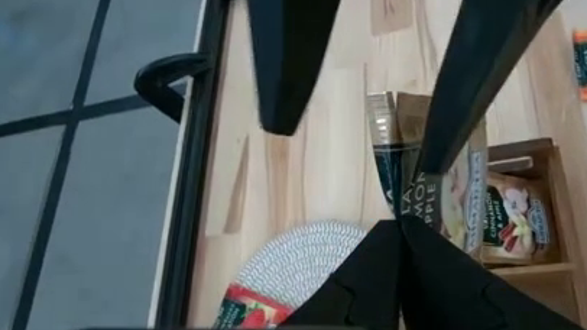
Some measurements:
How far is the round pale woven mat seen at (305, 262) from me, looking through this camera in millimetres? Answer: Measured from the camera, the round pale woven mat seen at (305, 262) is 401 mm away.
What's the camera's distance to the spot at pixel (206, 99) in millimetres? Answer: The scene depth at the spot at pixel (206, 99) is 532 mm.
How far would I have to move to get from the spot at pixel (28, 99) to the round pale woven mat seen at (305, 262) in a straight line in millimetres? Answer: Measured point to point, the spot at pixel (28, 99) and the round pale woven mat seen at (305, 262) are 2392 mm apart.
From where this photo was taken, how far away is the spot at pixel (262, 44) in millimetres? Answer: The distance between the lens and the spot at pixel (262, 44) is 103 mm.
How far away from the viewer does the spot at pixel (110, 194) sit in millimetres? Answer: Seen from the camera, the spot at pixel (110, 194) lies at a depth of 1869 mm.
